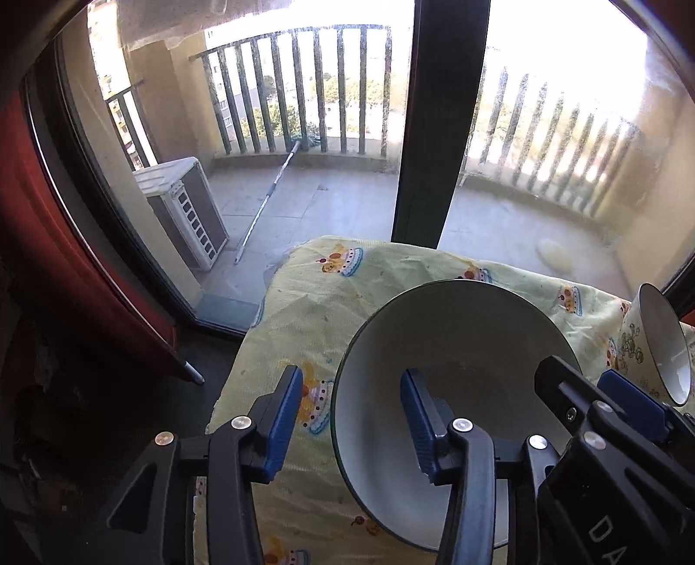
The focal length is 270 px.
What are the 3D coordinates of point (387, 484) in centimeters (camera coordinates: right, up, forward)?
(1.6, -7.5, 9.2)

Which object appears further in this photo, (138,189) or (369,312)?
(138,189)

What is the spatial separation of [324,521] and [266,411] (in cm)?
9.7

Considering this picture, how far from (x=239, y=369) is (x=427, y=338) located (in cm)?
11.2

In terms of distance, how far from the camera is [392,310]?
0.398 feet

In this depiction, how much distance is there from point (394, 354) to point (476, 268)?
5.71 inches

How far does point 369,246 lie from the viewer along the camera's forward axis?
0.753 feet

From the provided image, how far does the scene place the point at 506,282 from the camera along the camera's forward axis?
0.212m

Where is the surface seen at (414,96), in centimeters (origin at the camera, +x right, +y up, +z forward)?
(6.7, 21.8, 21.3)

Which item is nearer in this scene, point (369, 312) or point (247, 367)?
point (247, 367)

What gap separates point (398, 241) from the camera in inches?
15.45

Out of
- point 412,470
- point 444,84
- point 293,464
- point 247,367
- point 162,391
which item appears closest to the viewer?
point 412,470

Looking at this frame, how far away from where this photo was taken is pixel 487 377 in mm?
132

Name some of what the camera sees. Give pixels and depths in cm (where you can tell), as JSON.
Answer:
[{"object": "red curtain", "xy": [47, 244]}, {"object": "smaller patterned bowl", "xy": [660, 343]}, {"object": "large white bowl", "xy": [455, 338], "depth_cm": 13.3}, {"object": "yellow printed tablecloth", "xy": [312, 304], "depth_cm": 18.9}]

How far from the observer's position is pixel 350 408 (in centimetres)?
10.1

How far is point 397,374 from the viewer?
0.124m

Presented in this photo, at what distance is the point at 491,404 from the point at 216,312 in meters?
1.099

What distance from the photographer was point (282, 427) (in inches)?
3.26
